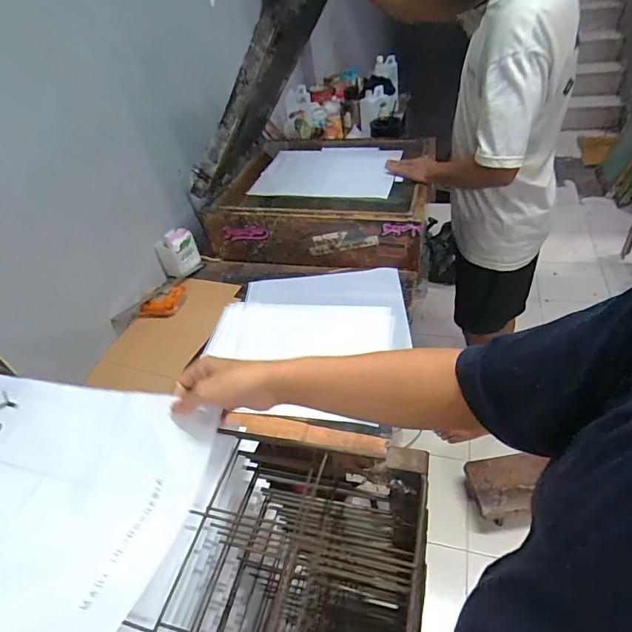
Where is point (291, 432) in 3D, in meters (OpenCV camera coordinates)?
(-0.043, 0.206, 0.754)

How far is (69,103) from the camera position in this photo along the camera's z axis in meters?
1.24

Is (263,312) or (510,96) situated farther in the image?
(263,312)

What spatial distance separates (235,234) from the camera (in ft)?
3.79

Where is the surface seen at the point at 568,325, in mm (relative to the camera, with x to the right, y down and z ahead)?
(213, 8, 360)

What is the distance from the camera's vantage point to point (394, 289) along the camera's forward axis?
1038mm

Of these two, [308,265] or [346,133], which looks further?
[346,133]

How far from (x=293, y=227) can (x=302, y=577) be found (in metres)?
0.78

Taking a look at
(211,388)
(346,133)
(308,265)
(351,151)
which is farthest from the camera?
(346,133)

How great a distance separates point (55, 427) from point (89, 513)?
14.4cm

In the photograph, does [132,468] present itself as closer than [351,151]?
Yes

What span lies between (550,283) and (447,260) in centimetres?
50.1

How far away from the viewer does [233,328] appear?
1.02m

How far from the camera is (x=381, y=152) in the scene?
1.25 m

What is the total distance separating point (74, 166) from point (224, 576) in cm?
107.8

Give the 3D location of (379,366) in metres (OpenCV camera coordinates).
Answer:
(0.067, 0.054, 0.454)

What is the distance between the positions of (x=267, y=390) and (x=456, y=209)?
0.76 meters

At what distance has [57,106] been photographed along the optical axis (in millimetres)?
1229

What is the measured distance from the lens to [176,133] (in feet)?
4.87

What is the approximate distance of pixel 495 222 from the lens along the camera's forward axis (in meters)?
1.04

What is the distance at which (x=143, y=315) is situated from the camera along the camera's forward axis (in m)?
1.06

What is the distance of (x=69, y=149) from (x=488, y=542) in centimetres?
163.3

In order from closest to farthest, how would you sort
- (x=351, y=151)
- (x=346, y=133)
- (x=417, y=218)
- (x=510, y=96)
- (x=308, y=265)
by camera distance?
(x=510, y=96)
(x=417, y=218)
(x=308, y=265)
(x=351, y=151)
(x=346, y=133)
